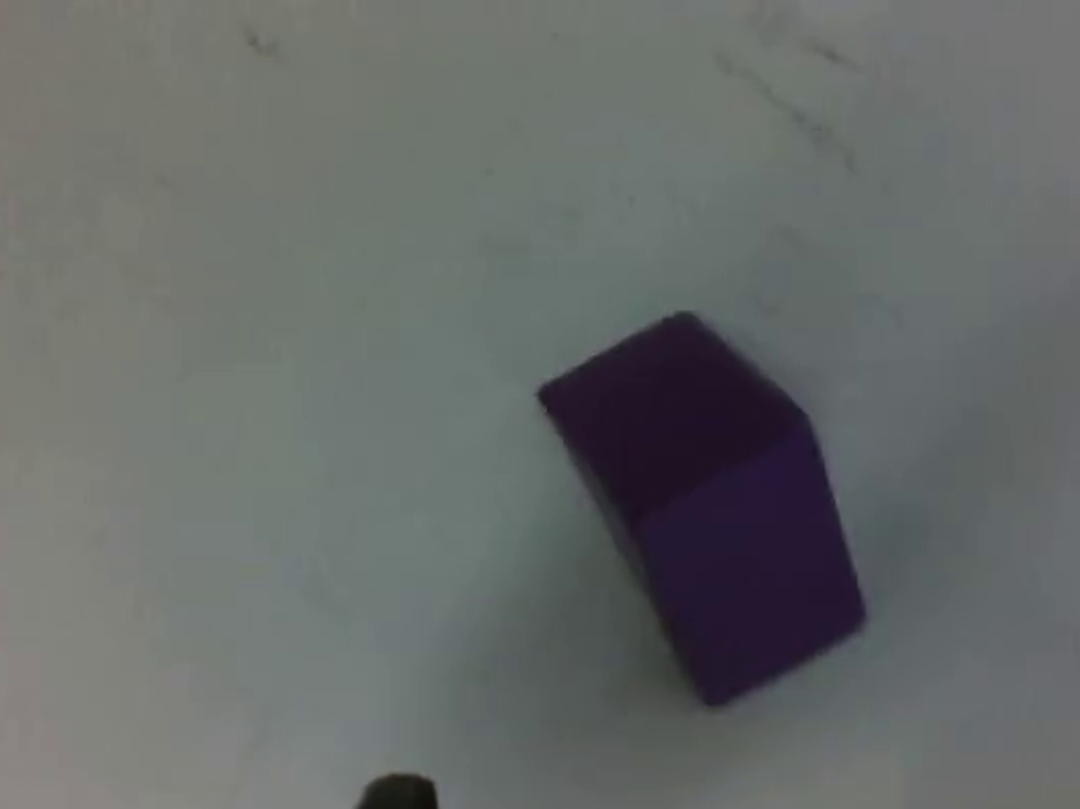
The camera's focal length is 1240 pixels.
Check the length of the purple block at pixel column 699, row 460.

58 millimeters

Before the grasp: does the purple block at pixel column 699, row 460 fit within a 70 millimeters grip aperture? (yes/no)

yes

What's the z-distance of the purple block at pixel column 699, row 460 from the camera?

172 millimeters

